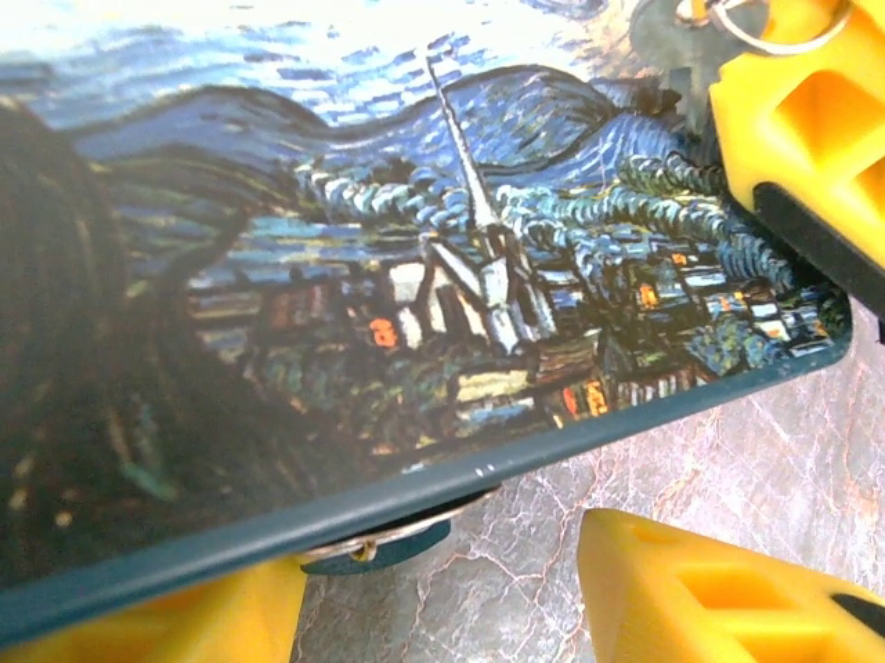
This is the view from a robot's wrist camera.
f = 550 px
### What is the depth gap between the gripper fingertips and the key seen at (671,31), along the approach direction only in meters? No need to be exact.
0.01 meters

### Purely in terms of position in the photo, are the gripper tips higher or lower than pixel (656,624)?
higher

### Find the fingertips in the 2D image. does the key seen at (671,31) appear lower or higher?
higher

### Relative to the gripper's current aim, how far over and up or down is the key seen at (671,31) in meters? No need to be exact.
0.03 meters to the right and 0.08 meters up

